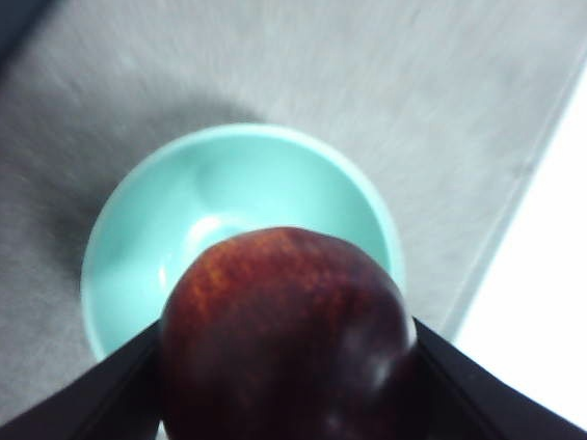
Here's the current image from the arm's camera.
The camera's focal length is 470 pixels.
Q: Locate a plum with one point. Return JSON.
A: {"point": [288, 348]}
Q: Is the bowl @ (227, 203) less than 400 mm out from the lens? Return JSON.
A: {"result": true}
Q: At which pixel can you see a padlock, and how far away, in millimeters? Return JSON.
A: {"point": null, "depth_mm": null}
